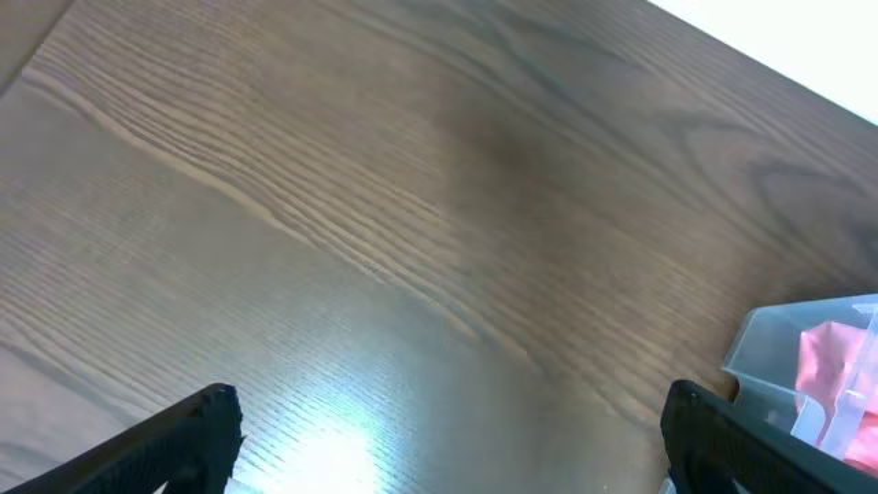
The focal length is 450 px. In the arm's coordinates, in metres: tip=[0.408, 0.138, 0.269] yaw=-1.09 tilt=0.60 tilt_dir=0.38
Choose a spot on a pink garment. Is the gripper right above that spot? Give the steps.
Pink garment: pixel (830, 342)
Where the gripper would land: (415, 335)
Gap right in the picture ~ 0.305 m
Gap up in the picture ~ 0.000 m
Picture right, in the arm's axes = (cos(yaw), sin(yaw)) = (cos(-1.09), sin(-1.09)) = (0.462, -0.887)
Picture up, in the arm's axes = (-sin(yaw), cos(yaw)) = (0.887, 0.462)
Move = gap right * picture right + gap up * picture up = 0.305 * (0.462, -0.887) + 0.000 * (0.887, 0.462) = (0.141, -0.271) m
Target = tip + move = (0.408, 0.138) + (0.141, -0.271) = (0.549, -0.133) m
Length of the move = sqrt(0.141**2 + (-0.271)**2) = 0.305 m
Lined up (within 0.02 m)? 0.305 >= 0.02, so no
